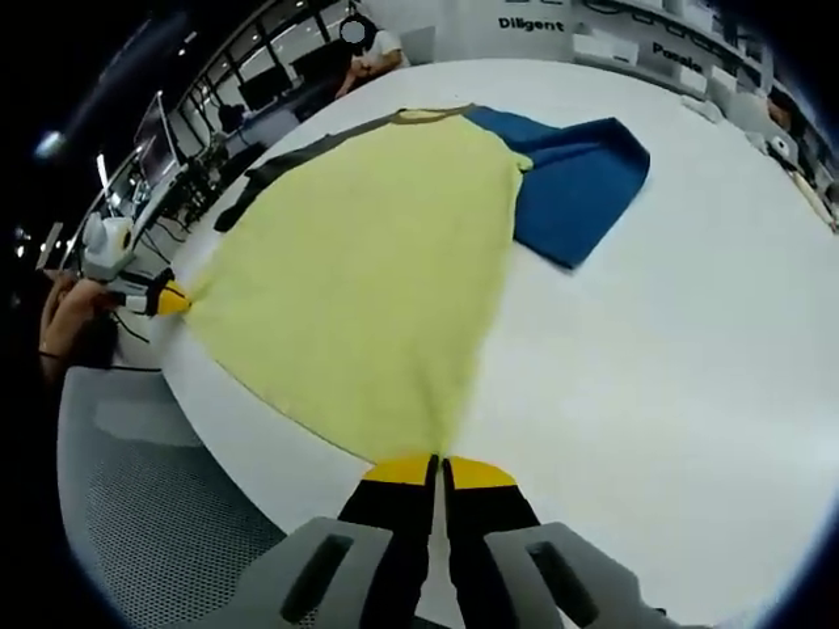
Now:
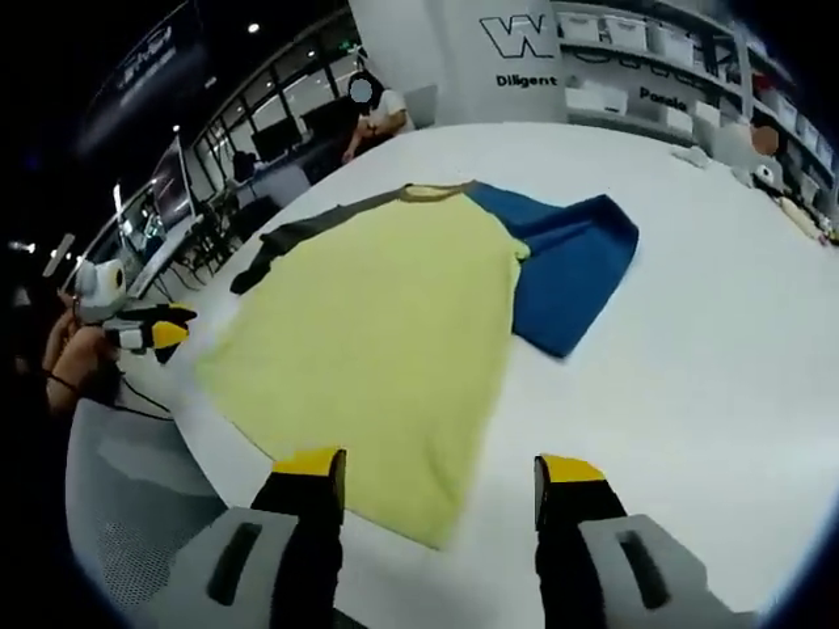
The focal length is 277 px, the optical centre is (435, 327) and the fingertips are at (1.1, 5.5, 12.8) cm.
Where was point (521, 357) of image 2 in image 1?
[523, 265]
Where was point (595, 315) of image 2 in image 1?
[604, 233]
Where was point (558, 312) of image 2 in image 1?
[564, 225]
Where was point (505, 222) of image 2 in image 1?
[505, 138]
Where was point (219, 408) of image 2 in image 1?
[203, 347]
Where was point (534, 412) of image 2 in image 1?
[537, 325]
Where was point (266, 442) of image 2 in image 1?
[251, 378]
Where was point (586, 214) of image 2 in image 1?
[594, 135]
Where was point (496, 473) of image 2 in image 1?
[491, 395]
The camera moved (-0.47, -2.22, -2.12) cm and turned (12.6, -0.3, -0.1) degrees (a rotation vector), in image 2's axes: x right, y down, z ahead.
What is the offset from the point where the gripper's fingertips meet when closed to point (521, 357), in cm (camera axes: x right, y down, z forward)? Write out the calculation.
Same point in image 1: (523, 265)
Lens distortion: too large to triangulate
Depth ≈ 19.3 cm
Right of the camera ≈ 6.2 cm
Down from the camera ≈ 2.2 cm
From the fingertips = (right, down, depth) − fingertips = (6.2, 2.2, 19.3) − (1.1, 5.5, 12.8) = (5.1, -3.3, 6.5) cm
Would closing now pinch that exact spot? no
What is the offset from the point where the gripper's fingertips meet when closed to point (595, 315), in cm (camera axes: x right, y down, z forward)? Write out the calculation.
Same point in image 1: (604, 233)
Lens distortion: too large to triangulate
Depth ≈ 19.8 cm
Right of the camera ≈ 13.0 cm
Down from the camera ≈ -1.0 cm
From the fingertips = (right, down, depth) − fingertips = (13.0, -1.0, 19.8) − (1.1, 5.5, 12.8) = (11.9, -6.5, 7.0) cm
Would closing now pinch that exact spot? no
